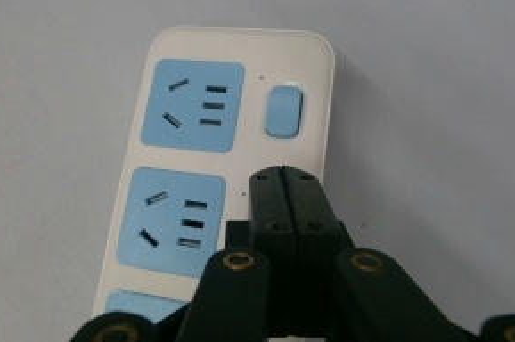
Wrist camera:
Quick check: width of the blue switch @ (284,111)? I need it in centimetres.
1.1 centimetres.
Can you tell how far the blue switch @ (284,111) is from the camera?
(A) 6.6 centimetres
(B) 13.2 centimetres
(B) 13.2 centimetres
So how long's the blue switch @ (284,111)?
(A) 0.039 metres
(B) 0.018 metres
(B) 0.018 metres
